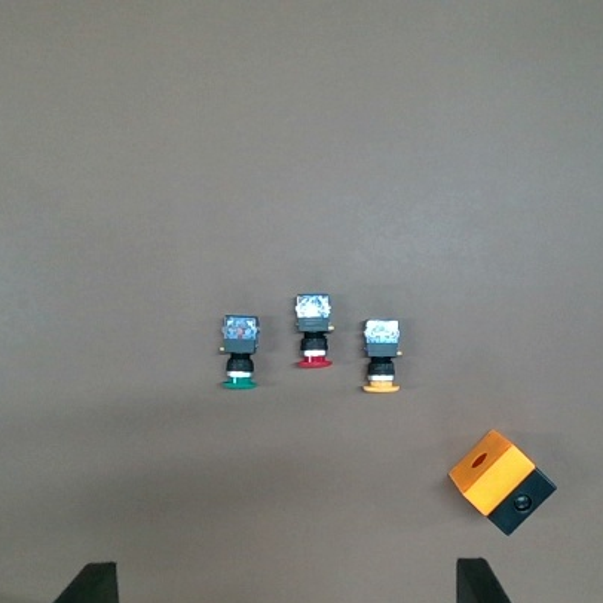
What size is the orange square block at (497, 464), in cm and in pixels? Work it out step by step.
Physical span ≈ 7.1 cm
Edges: (465, 496), (516, 446)
Apparent span = √((516 - 465)² + (496 - 446)²) = 71 px
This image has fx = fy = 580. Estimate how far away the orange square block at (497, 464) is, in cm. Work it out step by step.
Distance from the camera = focal length × physical span / apparent span = 580 × 7.1 / 71 = 58.0 cm
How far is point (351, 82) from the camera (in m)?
0.606
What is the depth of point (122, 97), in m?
0.610
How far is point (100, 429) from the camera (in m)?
0.648
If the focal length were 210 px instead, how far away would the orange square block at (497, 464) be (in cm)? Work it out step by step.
Distance from the camera = focal length × physical span / apparent span = 210 × 7.1 / 71 = 21.0 cm
